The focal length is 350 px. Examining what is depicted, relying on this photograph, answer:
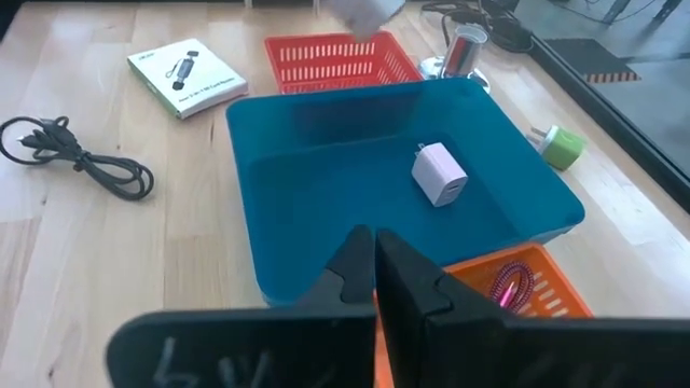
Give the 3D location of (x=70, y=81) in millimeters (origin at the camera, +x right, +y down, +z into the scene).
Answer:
(-303, -124, 385)

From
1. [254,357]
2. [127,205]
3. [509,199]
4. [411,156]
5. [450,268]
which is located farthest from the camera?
[411,156]

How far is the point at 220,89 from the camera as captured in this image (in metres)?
0.384

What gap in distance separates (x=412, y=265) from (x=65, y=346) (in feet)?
0.872

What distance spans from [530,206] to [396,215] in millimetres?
121

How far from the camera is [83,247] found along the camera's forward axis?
10.74 inches

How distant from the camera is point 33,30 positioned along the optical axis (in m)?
0.432

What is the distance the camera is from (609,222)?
355mm

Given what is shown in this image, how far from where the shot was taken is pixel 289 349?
1.41 inches

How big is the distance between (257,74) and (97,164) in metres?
0.203

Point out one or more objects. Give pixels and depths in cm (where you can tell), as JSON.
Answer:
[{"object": "reddish cable", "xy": [507, 282]}, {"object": "small white charger block", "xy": [439, 171], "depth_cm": 31.2}]

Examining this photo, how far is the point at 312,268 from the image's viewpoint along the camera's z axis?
0.286 meters

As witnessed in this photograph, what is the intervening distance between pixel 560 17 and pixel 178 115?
10.801ft

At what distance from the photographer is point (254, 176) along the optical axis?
0.336m

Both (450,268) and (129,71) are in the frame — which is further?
(129,71)

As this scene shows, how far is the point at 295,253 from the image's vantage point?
293 millimetres

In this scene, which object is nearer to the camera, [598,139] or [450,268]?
[450,268]

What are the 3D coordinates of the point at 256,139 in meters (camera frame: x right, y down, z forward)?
(-0.083, -0.051, 0.332)
